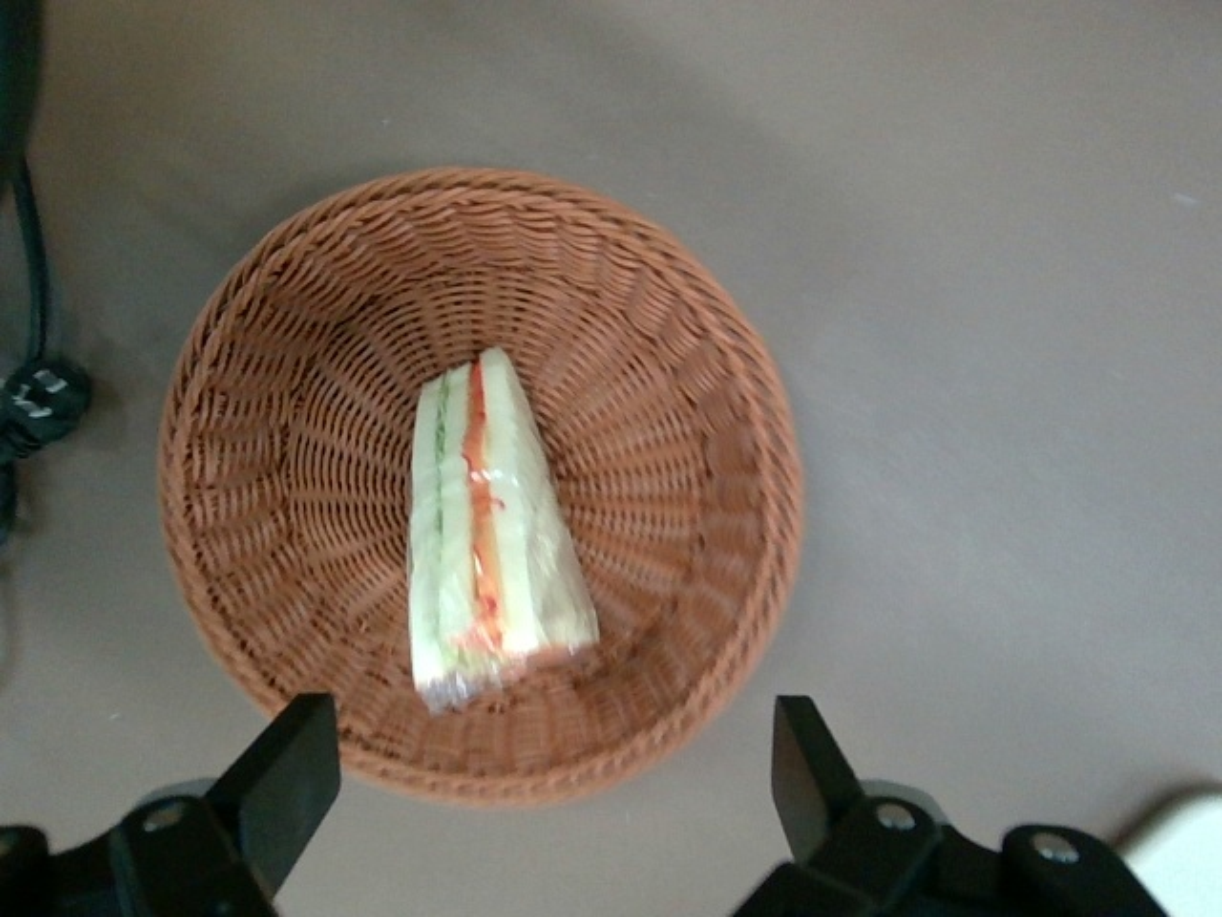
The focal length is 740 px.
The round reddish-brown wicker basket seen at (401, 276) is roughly 0.29 metres across.
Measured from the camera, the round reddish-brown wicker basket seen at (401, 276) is 0.36 metres away.
